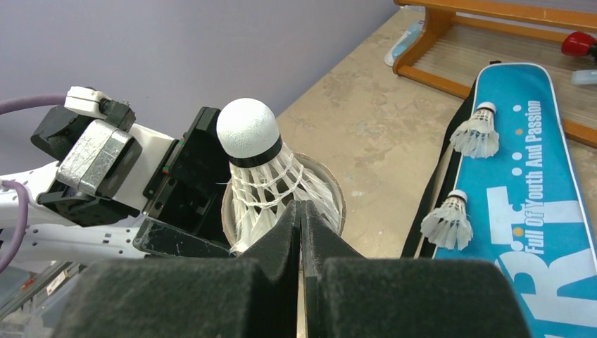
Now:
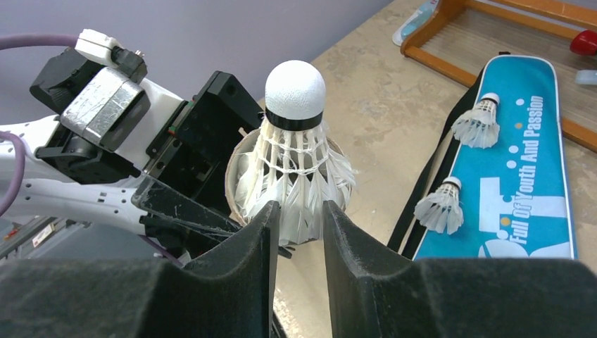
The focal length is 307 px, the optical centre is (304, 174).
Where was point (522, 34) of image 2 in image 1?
[511, 43]
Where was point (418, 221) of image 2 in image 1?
[426, 239]
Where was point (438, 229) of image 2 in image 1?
[448, 246]
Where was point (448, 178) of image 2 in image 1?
[452, 191]
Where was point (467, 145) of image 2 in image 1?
[468, 156]
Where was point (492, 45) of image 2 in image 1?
[483, 56]
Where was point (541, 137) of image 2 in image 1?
[544, 141]
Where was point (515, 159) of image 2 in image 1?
[520, 166]
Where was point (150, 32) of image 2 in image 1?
[150, 76]
